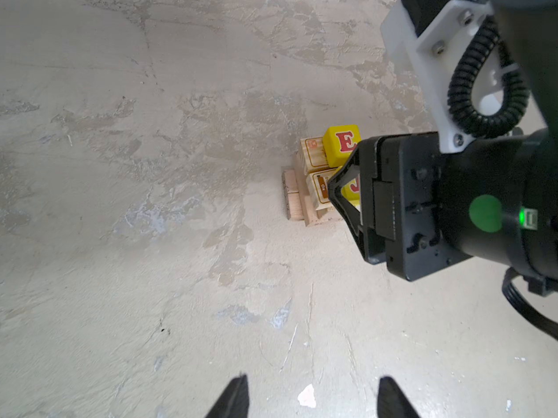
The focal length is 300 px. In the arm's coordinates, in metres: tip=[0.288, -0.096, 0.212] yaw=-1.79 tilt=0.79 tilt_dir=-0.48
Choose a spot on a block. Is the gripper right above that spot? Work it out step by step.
Block: pixel (340, 139)
Where the gripper would land: (258, 316)
Offset right in the picture ≈ 0.056 m
Offset up in the picture ≈ 0.139 m
Picture right, in the arm's axes = (cos(yaw), sin(yaw)) = (cos(-1.79), sin(-1.79)) = (-0.217, -0.976)
Picture up, in the arm's axes = (-sin(yaw), cos(yaw)) = (0.976, -0.217)
Move = offset right × picture right + offset up × picture up = 0.056 × (-0.217, -0.976) + 0.139 × (0.976, -0.217) = (0.124, -0.085) m
Target = tip + move = (0.288, -0.096) + (0.124, -0.085) = (0.412, -0.181) m
Distance to move = √(0.124² + (-0.085)²) = 0.150 m
Lined up (within 0.02 m)? 0.150 ≥ 0.02, so no
